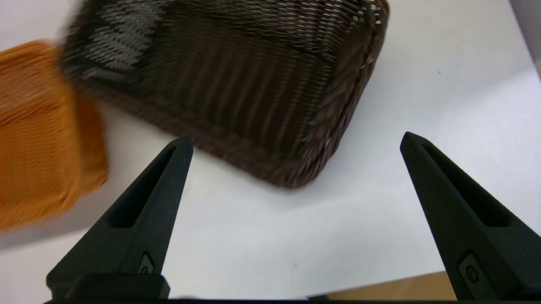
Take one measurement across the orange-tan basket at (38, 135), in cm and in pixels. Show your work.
Physical size ≈ 19.5 cm
Edges: (54, 43), (54, 216)
Size in pixels = 216 − 43 = 173 px
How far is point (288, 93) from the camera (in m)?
0.34
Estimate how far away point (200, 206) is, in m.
0.35
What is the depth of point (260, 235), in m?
0.33
